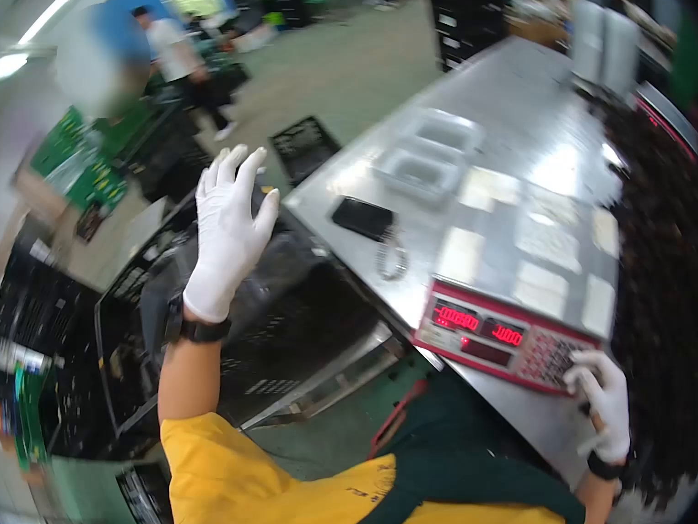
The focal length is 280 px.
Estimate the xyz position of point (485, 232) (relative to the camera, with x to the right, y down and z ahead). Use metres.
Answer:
(0.200, -0.042, 0.375)

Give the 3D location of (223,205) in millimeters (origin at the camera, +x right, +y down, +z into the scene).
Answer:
(-128, -58, 265)

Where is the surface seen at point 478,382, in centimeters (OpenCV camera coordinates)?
(20.3, 18.6, 37.6)

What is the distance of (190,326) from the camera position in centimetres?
25.4

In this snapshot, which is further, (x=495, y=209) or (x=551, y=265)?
(x=495, y=209)

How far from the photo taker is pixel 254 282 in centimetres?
56.9

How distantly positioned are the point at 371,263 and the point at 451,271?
18.2 centimetres

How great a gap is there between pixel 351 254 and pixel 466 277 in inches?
9.51

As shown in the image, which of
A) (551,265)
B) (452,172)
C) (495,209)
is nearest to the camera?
(551,265)

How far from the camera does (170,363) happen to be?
0.254 m

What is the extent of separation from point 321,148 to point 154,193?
4.022 feet

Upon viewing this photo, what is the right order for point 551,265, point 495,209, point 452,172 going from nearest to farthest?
point 551,265 < point 495,209 < point 452,172

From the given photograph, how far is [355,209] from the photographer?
584 mm

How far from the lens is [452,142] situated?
1.866 ft

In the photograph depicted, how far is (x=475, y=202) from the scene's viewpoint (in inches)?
15.74

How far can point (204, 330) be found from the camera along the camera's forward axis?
0.258 metres

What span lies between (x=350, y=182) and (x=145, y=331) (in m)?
0.506

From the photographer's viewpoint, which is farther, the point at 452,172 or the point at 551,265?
the point at 452,172

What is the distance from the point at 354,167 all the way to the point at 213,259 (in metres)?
0.450

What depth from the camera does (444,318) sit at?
0.391 m

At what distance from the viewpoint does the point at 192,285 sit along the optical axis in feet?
0.875

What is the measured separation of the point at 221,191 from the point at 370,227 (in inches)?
13.26
